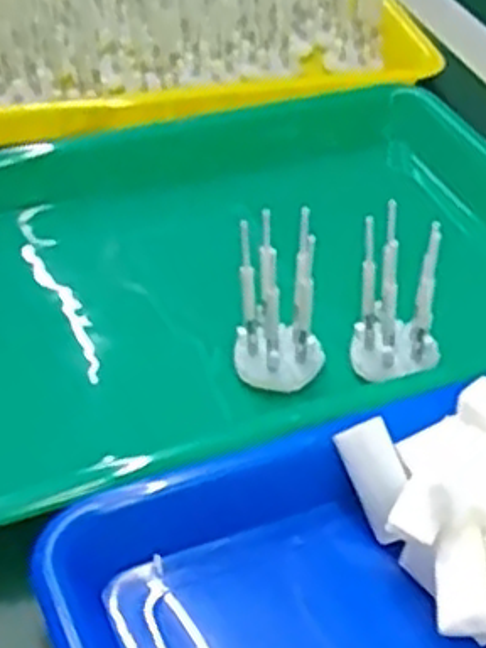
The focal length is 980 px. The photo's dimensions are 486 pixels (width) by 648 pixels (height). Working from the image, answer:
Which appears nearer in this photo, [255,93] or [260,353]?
[260,353]

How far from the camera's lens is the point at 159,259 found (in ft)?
1.960

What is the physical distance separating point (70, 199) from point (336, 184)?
0.521 ft

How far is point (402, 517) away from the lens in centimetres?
33.8

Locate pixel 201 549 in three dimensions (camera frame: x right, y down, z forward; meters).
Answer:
(-0.016, 0.085, 0.364)

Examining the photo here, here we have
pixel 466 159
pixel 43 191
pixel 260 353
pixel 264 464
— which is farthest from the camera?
pixel 466 159

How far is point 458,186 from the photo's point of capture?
624mm

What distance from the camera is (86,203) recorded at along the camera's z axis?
1.832 ft

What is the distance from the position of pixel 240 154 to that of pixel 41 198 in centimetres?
11.3

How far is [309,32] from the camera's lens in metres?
0.668

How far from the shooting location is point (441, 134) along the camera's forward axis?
607 mm

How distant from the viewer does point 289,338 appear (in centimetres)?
43.7

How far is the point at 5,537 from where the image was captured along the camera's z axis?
38.8 centimetres

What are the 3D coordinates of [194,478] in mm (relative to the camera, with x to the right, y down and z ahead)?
(-18, 58, 365)

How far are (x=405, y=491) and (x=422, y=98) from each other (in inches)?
12.63

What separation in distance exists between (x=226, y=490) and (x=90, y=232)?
24.3cm

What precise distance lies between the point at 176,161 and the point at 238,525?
0.838ft

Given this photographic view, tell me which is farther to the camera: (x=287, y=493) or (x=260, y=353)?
(x=260, y=353)

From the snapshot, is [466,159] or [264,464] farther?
[466,159]

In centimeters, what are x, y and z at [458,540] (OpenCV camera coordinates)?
(7.4, 7.4, 32.8)

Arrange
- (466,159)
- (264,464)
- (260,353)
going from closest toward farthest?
(264,464) < (260,353) < (466,159)

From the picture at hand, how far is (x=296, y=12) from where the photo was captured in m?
0.668

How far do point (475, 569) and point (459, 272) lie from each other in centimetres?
35.2
